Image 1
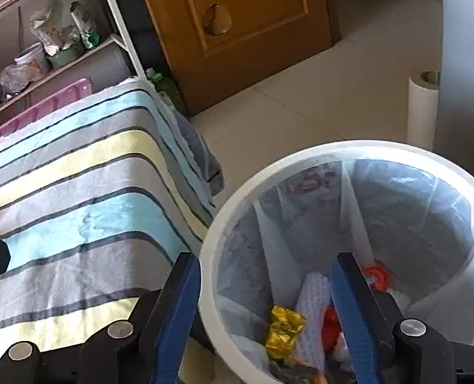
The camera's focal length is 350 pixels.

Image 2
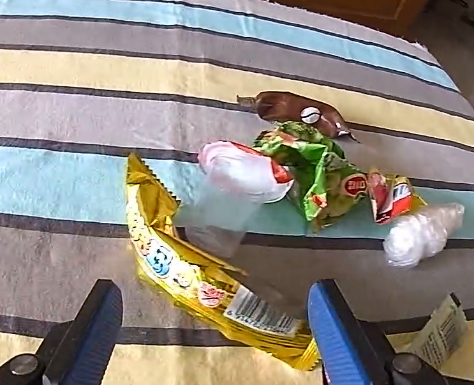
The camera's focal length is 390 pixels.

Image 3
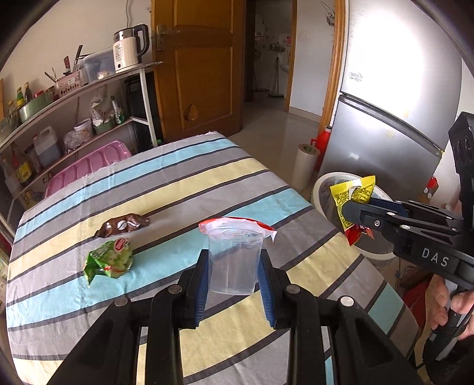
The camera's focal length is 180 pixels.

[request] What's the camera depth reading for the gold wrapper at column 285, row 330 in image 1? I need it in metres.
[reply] 0.303 meters
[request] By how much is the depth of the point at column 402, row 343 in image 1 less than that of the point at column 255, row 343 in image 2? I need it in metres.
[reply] 0.080 meters
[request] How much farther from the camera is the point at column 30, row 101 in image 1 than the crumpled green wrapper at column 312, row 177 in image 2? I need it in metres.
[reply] 0.991 meters
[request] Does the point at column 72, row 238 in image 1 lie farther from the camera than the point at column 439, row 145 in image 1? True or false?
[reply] False
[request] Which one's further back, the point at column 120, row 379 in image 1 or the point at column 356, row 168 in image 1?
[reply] The point at column 356, row 168 in image 1
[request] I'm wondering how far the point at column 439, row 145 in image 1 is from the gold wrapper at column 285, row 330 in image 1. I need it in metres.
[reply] 0.517 meters
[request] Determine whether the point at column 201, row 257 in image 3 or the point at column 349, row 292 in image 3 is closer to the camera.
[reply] The point at column 201, row 257 in image 3
